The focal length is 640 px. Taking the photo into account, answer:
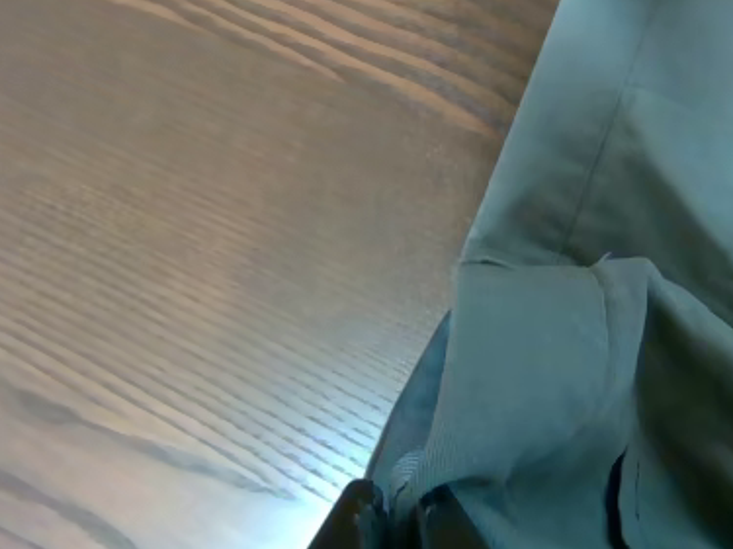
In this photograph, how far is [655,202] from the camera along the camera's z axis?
239 mm

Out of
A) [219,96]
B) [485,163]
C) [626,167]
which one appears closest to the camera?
[626,167]

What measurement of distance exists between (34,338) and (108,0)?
16.6 centimetres

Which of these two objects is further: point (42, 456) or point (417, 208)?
point (42, 456)

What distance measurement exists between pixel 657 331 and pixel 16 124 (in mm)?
307

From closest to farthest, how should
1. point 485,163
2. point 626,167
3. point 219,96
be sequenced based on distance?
point 626,167
point 485,163
point 219,96

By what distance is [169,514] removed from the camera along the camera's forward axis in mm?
294

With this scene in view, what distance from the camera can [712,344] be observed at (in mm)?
223

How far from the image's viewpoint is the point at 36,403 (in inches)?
12.18

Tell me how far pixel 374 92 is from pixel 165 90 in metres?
0.100

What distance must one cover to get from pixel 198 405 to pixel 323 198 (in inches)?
4.35

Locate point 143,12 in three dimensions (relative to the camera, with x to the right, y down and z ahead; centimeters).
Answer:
(-10.5, -12.4, 30.9)

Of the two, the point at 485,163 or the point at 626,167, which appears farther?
the point at 485,163

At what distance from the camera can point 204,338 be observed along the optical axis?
0.295m

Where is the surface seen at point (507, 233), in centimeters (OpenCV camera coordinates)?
(5.5, -1.6, 24.6)

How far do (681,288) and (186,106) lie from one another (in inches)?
9.04

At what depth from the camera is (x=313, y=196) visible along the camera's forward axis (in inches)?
11.33

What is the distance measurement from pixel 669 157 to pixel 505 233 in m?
0.069

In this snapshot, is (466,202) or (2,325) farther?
(2,325)

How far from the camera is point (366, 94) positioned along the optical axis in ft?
0.936

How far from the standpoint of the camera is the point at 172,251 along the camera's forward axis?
0.983 feet

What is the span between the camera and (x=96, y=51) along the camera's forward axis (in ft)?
1.024

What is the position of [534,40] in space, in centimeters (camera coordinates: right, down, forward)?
(7.3, -10.1, 27.2)
